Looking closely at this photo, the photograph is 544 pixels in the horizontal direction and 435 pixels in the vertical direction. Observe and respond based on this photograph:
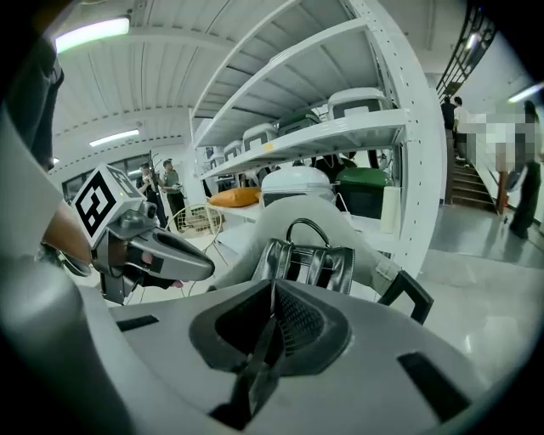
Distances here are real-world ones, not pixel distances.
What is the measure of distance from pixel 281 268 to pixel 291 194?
0.32 m

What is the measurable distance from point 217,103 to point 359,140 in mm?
1544

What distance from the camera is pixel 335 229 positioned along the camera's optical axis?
37.4 cm

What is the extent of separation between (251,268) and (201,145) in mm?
1660

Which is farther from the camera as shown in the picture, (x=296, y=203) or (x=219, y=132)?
(x=219, y=132)

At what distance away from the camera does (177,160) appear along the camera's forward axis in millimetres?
3400

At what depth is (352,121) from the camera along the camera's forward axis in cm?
32.7

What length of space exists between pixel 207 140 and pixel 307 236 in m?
1.54

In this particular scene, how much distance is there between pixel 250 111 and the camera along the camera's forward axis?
88.5 cm

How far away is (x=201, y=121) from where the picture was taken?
8.801ft

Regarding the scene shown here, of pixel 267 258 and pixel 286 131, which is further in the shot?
pixel 286 131

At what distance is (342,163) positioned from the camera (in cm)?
90.1

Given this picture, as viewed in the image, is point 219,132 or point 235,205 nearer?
point 235,205

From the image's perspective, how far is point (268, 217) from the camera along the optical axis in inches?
17.00

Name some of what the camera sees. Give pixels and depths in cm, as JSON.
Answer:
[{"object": "grey shell chair", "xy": [276, 213], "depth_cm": 43.6}, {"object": "black leather bag", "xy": [310, 264], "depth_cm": 26.9}]

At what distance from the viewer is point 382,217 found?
415mm

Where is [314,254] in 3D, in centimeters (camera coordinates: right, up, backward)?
(9.3, -8.5, -27.8)

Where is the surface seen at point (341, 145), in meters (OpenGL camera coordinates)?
(0.485, 0.510, -0.785)
